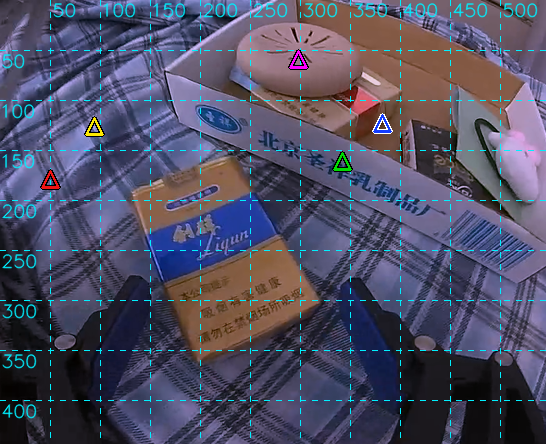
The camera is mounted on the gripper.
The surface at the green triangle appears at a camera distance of 138 millimeters.
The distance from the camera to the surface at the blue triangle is 191 millimeters.
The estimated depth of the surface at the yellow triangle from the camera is 170 millimeters.
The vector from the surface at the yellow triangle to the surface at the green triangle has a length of 158 millimeters.
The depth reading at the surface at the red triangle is 154 millimeters.
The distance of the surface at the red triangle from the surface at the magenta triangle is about 171 millimeters.
